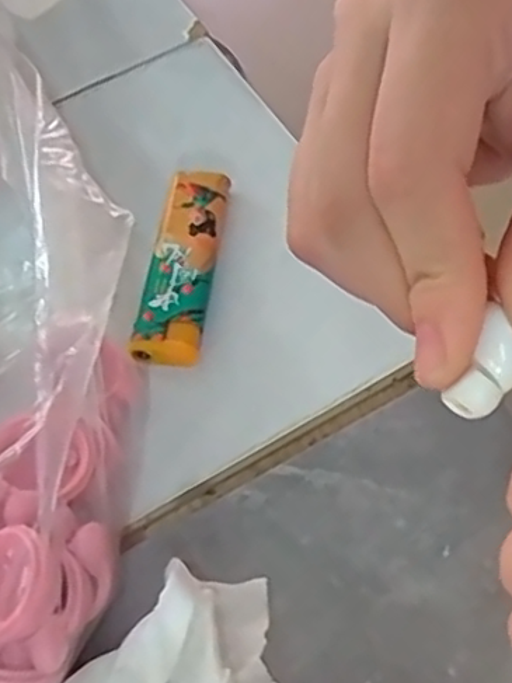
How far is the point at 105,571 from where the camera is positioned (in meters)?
0.222

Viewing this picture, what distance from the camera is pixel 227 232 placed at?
297 millimetres

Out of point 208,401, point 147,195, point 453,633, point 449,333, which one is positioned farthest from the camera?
point 147,195

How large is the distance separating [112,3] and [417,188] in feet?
0.947

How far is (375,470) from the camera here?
0.248 m

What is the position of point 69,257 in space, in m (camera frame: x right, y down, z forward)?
(-0.058, -0.026, 0.261)

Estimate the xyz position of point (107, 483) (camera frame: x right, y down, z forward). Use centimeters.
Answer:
(-4.3, 4.2, 23.8)

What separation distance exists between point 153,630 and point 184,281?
0.119 meters

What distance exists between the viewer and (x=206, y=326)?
0.909ft

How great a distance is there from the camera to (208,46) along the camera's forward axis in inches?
14.27

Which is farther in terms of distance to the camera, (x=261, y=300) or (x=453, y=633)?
(x=261, y=300)

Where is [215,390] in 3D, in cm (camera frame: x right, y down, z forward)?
(-1.3, 1.7, 26.6)

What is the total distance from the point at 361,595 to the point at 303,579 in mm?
17

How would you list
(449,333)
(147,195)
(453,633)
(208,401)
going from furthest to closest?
1. (147,195)
2. (208,401)
3. (453,633)
4. (449,333)

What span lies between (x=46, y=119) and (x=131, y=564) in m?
0.166

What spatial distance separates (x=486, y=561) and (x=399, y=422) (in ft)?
0.168

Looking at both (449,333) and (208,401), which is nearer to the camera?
(449,333)

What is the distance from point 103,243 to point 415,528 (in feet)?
0.444

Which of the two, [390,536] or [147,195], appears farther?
[147,195]

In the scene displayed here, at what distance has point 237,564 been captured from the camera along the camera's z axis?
0.774 feet

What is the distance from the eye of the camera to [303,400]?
10.34 inches

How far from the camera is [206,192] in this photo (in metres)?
0.301

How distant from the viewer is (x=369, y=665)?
21.7 cm
